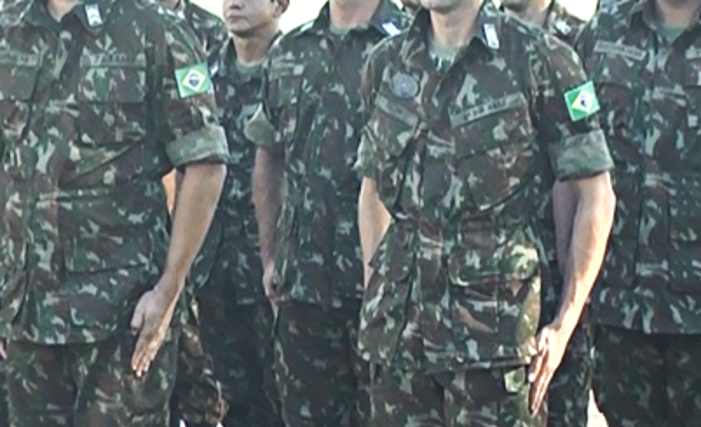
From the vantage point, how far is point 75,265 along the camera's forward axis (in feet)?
17.1

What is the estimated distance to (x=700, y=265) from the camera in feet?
18.4

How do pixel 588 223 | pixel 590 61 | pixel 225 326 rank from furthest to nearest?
pixel 225 326 → pixel 590 61 → pixel 588 223

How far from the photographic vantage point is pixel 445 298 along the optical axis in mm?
4860

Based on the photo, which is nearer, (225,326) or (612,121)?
(612,121)

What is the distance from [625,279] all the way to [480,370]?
3.31 feet

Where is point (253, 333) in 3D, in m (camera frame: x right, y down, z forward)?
(-0.35, 0.44, 7.08)

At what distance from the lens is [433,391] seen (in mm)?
4921

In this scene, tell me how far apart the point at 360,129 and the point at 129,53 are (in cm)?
96

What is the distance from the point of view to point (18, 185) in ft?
17.5

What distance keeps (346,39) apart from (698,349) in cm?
144

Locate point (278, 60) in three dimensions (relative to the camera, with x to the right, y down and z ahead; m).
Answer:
(-0.23, -0.49, 6.23)

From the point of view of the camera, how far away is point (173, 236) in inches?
209

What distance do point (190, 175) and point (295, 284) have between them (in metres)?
0.81

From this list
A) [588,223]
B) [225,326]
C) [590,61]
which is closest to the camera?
[588,223]

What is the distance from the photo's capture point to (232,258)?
7.07 metres

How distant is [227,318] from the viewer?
7.14m

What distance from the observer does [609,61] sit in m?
5.85

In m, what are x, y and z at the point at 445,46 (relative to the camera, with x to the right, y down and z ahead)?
(0.24, -0.43, 5.03)

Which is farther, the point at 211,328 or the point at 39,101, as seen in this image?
the point at 211,328

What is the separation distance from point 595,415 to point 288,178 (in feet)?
11.2

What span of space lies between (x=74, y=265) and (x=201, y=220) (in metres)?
0.37
